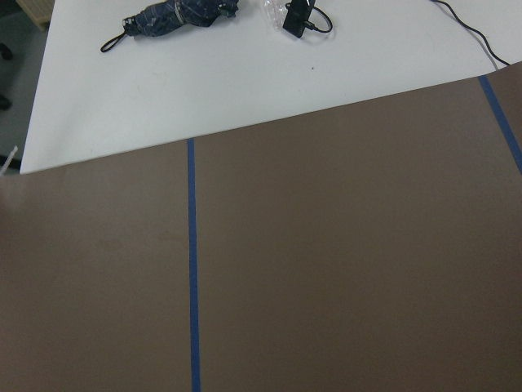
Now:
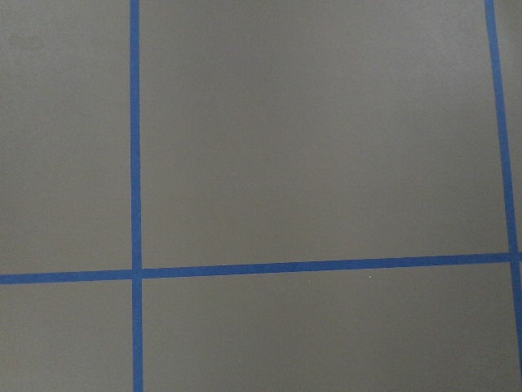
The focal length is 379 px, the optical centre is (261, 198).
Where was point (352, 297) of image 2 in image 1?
out of view
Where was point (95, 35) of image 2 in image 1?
[161, 231]
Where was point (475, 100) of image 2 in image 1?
out of view
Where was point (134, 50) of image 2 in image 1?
[192, 239]
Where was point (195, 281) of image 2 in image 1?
out of view
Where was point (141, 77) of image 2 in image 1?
[198, 262]
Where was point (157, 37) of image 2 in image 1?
[210, 227]
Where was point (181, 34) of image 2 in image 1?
[230, 221]
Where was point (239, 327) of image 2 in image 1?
out of view
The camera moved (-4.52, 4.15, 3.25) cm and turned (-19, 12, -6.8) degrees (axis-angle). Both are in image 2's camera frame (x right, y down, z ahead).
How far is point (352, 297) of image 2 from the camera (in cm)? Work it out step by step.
Same point in image 1: out of view, so can't triangulate
Depth by eye ≈ 39.8 cm
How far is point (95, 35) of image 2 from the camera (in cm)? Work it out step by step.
Same point in image 1: (161, 231)
Lens distortion: small
Without the rotation = (161, 231) rotated by (19, -12, 6.8) degrees = (68, 81)
Parallax in y = 81 - 35 = 46 px
Pixels from centre = 81 - 198 = -117 px
Depth = (focal length · move down - pixels from centre · move ahead) / parallax = (379 · 4.15 - (-117) · 3.25) / 46 = (1572.85 - (-380.25)) / 46 = 1953.1 / 46 = 42.5 cm
